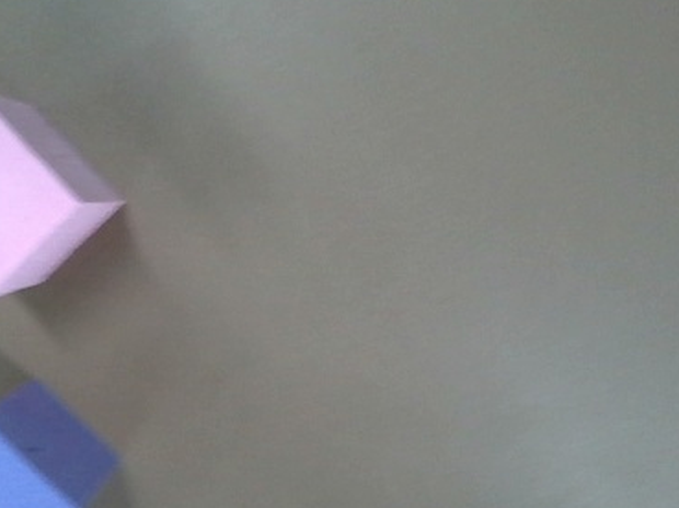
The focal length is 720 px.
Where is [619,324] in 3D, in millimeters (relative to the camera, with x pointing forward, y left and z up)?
(340, -126, -33)

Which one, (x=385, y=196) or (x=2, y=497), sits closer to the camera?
(x=2, y=497)

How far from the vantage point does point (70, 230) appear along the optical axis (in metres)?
0.297

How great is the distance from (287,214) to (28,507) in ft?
0.568

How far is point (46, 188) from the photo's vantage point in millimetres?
273

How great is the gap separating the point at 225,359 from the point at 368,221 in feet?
0.310

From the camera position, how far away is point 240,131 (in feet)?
1.087

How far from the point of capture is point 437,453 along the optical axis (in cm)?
34.4

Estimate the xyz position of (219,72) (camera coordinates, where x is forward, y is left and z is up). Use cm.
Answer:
(32.9, 5.5, 8.3)

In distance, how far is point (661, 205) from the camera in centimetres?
33.6

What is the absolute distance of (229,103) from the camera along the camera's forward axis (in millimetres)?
330

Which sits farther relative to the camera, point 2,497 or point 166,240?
point 166,240

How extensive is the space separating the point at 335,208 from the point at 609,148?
0.403 ft

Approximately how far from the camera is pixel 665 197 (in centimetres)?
33.6

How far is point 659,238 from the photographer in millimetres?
337

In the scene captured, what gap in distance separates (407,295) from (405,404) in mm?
52

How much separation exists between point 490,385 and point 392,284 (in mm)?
66

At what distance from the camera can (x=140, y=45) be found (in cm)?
32.8

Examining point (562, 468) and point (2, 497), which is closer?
point (2, 497)

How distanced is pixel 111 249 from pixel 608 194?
0.752ft

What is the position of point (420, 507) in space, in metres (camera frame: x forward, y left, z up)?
(0.346, -0.039, -0.123)
